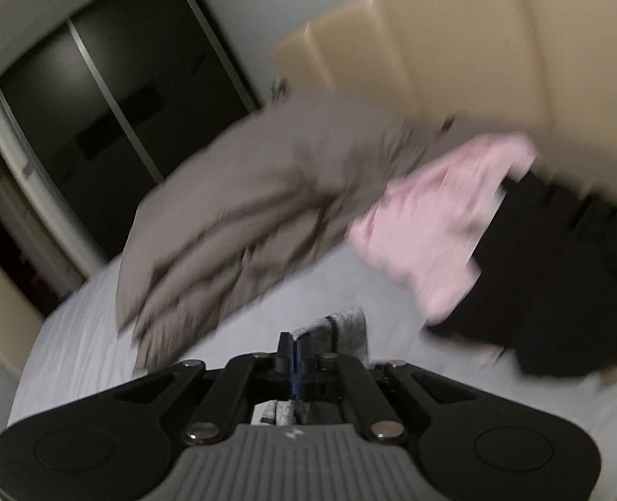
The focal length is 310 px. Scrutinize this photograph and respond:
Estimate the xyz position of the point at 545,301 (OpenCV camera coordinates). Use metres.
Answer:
(0.298, 0.059, 0.308)

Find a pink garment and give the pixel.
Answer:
(440,221)

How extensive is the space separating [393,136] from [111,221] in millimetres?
2183

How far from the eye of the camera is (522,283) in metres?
0.346

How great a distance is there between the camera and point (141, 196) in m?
2.112

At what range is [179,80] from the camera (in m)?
1.947

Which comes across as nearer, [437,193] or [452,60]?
[437,193]

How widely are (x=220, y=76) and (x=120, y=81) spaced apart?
76.7cm

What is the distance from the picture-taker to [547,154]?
431 millimetres

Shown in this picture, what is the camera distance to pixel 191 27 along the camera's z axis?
71.97 inches

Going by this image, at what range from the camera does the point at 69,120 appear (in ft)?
5.497

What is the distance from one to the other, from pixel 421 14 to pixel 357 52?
346 mm

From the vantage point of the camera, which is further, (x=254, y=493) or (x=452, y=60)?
(x=452, y=60)

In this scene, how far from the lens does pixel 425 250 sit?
19.58 inches

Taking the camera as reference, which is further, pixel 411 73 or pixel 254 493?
pixel 411 73

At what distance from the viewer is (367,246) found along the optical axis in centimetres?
61.9

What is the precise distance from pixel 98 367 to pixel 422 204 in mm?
920

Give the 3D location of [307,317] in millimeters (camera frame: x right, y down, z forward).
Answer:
(-1, 119, 551)
